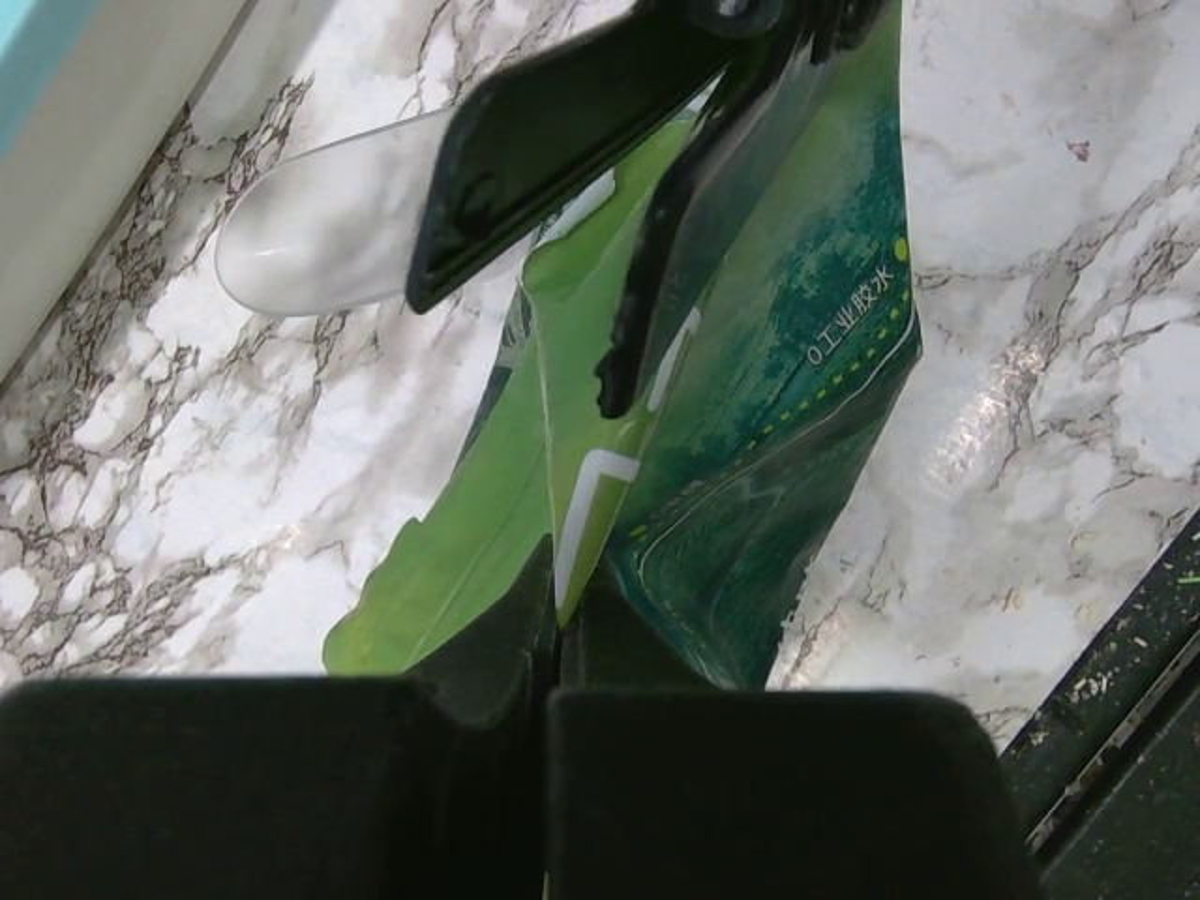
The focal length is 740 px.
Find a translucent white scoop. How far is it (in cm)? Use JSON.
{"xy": [319, 239], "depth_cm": 30.0}
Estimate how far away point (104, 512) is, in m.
0.31
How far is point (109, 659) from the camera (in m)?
0.31
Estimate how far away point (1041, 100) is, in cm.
26.6
